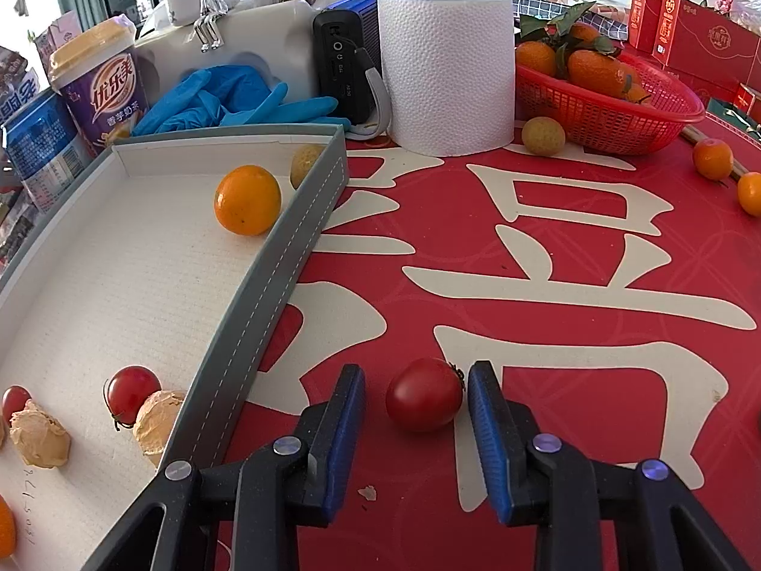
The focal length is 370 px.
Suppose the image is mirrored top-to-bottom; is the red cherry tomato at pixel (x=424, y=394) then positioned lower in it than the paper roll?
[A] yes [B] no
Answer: [B] no
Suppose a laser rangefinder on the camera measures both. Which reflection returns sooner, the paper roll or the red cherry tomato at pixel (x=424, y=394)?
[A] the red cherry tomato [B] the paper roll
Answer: [A] the red cherry tomato
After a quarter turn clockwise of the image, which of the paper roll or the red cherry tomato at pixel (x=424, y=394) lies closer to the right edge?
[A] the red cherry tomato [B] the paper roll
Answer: [B] the paper roll
